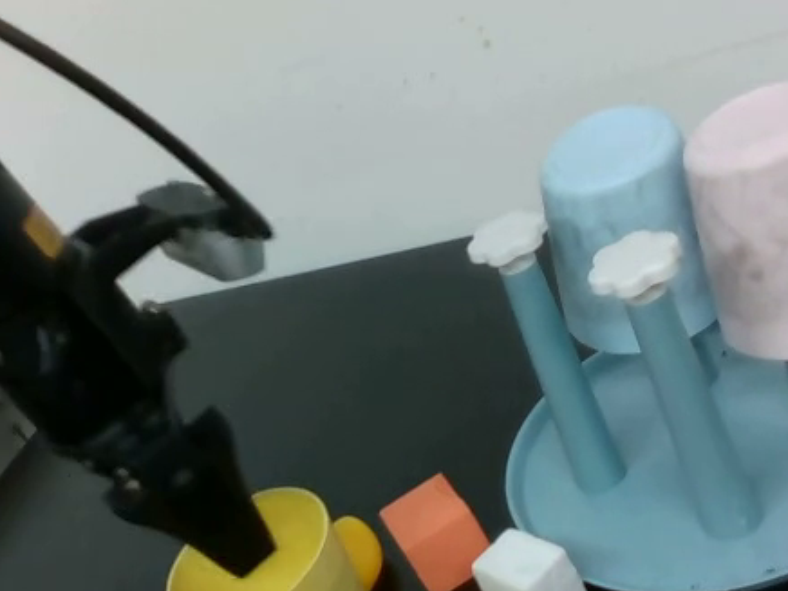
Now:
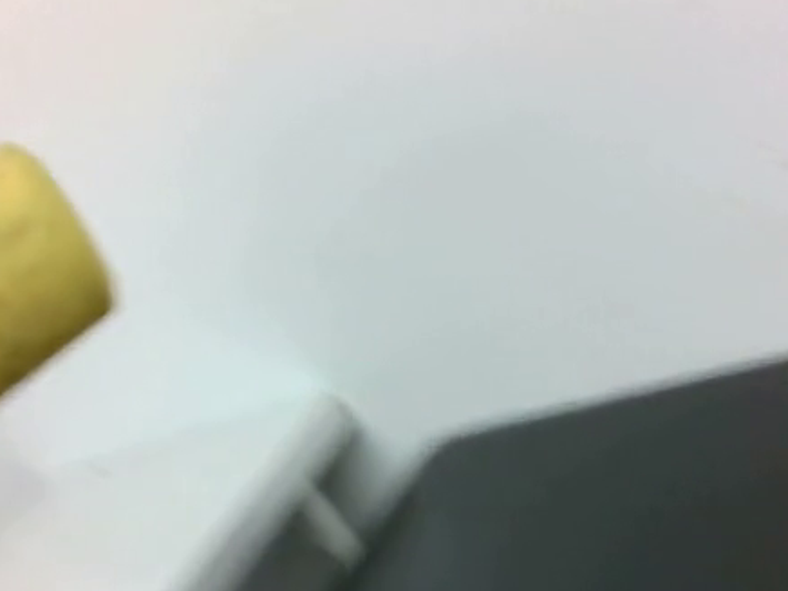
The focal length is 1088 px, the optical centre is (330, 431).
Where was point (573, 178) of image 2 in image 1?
[269, 25]
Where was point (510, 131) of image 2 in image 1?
out of view
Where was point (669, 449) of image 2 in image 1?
[353, 317]
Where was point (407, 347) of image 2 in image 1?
[96, 199]
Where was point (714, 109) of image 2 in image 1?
out of view
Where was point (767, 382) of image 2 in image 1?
[446, 254]
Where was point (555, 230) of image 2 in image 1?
[251, 81]
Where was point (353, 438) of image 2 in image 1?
hidden
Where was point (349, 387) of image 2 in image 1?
hidden
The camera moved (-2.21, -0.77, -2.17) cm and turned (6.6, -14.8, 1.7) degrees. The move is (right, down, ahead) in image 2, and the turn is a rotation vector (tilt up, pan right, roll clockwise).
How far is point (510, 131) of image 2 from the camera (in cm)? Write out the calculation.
In image 1: out of view, so can't triangulate
Depth by eye ~ 66.9 cm
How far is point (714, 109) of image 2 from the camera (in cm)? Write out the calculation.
In image 1: out of view, so can't triangulate
Depth by eye ~ 59.7 cm
